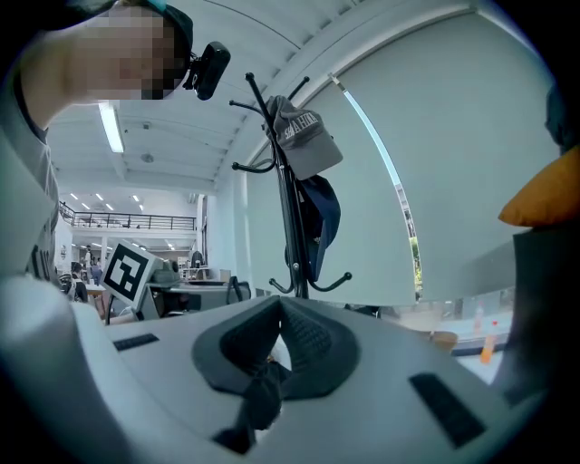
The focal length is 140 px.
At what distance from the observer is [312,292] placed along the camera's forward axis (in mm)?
1014

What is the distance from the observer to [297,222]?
0.315m

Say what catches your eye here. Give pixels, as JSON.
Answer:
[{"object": "thin black strap", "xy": [263, 399]}]

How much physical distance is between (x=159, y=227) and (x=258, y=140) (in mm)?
3549

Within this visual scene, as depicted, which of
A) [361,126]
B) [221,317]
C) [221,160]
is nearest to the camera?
[221,317]

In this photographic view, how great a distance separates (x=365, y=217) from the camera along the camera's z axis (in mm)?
737

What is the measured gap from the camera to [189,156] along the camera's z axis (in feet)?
6.101

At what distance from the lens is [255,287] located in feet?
5.685

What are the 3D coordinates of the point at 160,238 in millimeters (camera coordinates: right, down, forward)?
(-3347, 189, 2982)

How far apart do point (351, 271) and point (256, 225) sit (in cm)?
127.9

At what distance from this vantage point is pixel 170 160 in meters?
1.782

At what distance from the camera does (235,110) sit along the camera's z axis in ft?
4.412

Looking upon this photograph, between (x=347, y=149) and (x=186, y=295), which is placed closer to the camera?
(x=186, y=295)

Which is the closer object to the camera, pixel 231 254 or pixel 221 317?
pixel 221 317

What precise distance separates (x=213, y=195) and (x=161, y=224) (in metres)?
2.001

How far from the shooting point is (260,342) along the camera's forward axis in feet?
0.261

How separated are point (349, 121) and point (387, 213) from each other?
2.344 feet

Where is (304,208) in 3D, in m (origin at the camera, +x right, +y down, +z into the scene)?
(0.053, -0.060, 0.351)
